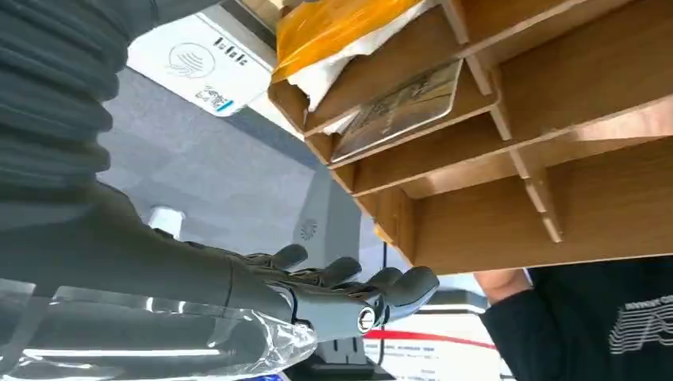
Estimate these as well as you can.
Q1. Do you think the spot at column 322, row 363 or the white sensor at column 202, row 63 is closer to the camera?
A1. white sensor at column 202, row 63

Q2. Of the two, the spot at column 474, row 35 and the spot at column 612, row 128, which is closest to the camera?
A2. spot at column 474, row 35

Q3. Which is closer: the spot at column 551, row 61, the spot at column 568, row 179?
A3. spot at column 551, row 61

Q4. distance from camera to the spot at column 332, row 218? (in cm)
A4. 136.5

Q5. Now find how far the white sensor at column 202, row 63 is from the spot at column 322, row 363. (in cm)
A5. 106.6

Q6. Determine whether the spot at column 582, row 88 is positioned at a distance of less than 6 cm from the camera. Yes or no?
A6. No.

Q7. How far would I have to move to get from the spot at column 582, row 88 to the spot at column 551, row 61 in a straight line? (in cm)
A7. 2.3

